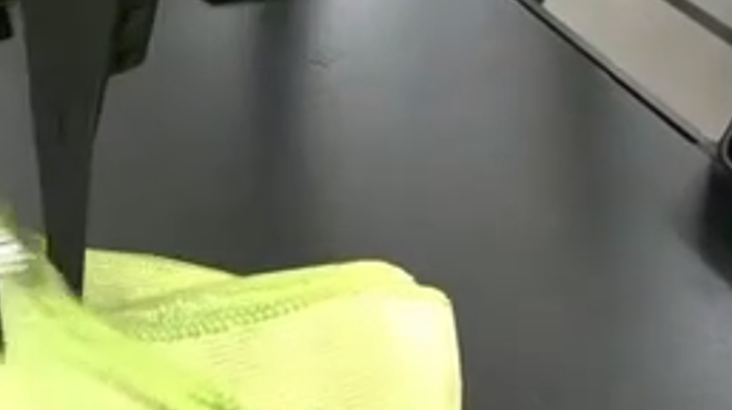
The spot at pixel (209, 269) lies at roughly 262 millimetres from the camera.
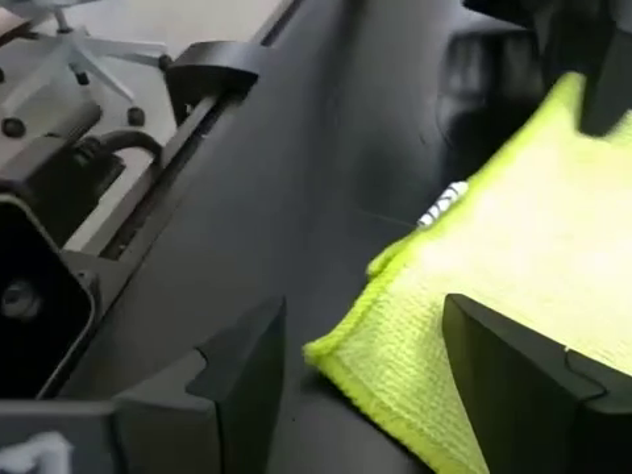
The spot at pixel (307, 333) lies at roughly 113 millimetres from the camera.
